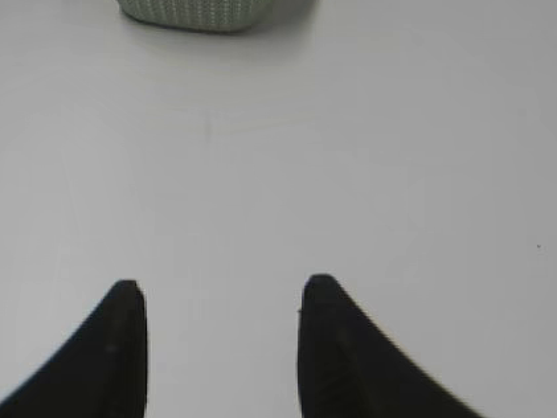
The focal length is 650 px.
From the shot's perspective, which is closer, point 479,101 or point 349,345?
point 349,345

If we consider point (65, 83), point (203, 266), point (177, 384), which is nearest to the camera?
point (177, 384)

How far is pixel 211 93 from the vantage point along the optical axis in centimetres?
46.8

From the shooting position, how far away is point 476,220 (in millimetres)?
414

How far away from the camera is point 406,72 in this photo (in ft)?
1.609

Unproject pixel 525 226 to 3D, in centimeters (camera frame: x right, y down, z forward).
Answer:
(15.1, 1.1, 41.3)

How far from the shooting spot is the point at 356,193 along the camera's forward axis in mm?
421

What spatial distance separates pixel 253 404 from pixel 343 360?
10.27 inches

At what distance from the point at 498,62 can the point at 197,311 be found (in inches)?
11.81

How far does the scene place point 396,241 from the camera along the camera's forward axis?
40.1cm

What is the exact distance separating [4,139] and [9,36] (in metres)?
0.109

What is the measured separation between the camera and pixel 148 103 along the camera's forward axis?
458 mm

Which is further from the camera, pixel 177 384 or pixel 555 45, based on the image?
pixel 555 45

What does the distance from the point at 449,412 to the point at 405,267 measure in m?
0.317

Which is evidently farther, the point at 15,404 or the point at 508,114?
the point at 508,114

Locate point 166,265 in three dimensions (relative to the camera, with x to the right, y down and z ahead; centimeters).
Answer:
(-6.7, 3.3, 38.2)

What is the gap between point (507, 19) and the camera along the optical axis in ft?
1.739

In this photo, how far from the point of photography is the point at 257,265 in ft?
1.266

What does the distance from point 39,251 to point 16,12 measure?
0.769 ft

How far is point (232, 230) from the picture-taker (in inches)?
15.69

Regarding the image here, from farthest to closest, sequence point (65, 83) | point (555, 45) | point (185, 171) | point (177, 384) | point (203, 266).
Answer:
point (555, 45)
point (65, 83)
point (185, 171)
point (203, 266)
point (177, 384)

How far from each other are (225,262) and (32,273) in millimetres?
113

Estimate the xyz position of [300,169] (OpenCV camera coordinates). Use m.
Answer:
(0.015, -0.026, 0.430)
